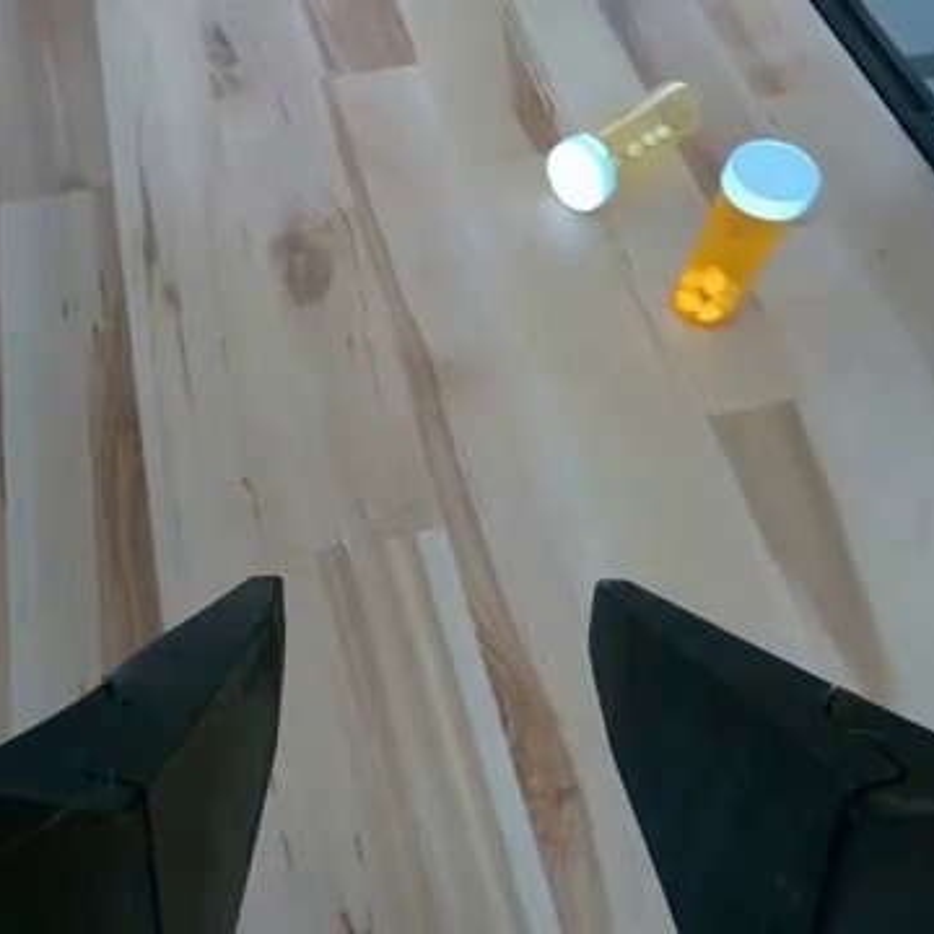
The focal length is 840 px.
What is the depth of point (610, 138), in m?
0.32
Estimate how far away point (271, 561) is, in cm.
25.5
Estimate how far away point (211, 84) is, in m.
0.35
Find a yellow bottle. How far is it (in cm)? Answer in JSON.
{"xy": [592, 156], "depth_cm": 30.0}
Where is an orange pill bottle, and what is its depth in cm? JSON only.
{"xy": [771, 172], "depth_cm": 24.6}
